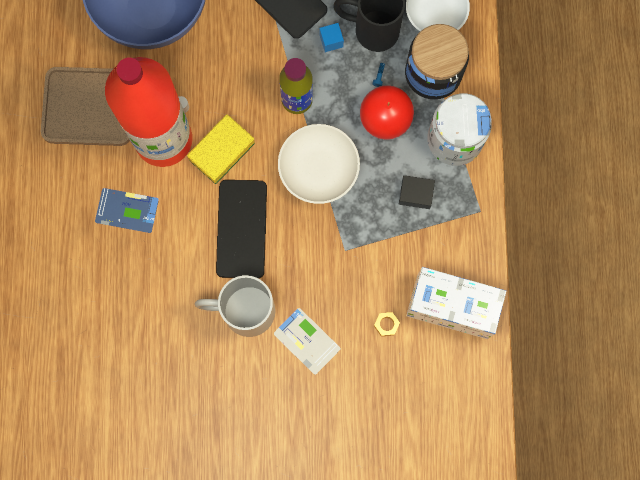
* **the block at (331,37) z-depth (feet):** 5
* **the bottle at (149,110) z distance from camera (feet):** 5
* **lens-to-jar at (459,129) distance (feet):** 5
